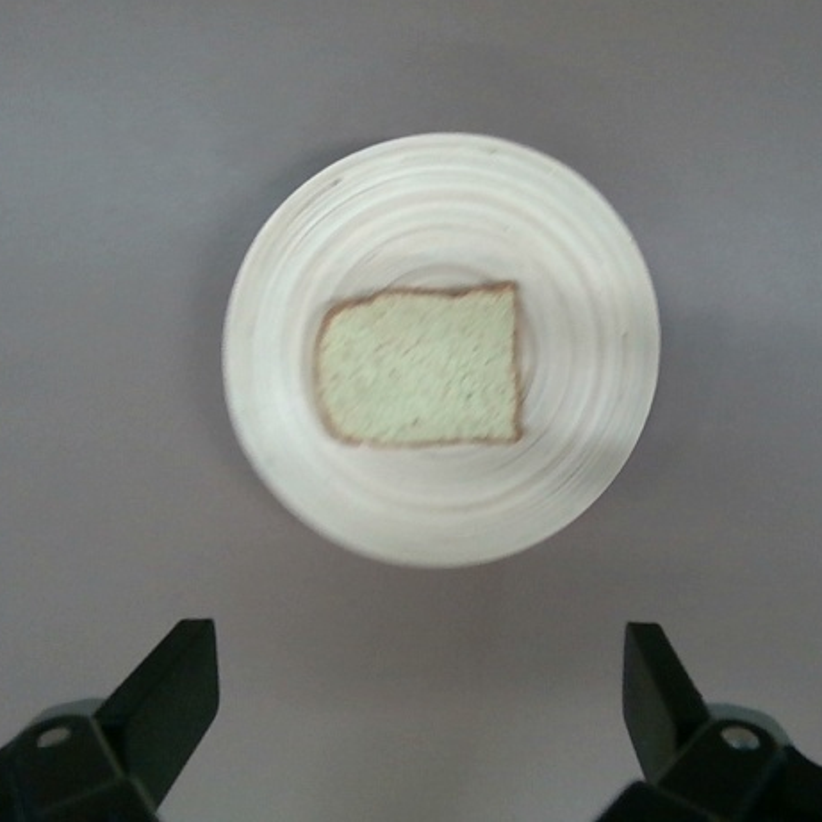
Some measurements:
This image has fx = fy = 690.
**Question:** lateral/vertical alignment correction for the bread at [416, 366]
**Answer:** 0.9 inches left, then 2.3 inches up

**Question:** Distance of the plate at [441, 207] from the gripper fingertips?
**Answer:** around 14.2 inches

**Question:** How far is the bread at [416, 366] in front of your fingers, counting only the direction they point?
**Answer:** around 12.8 inches

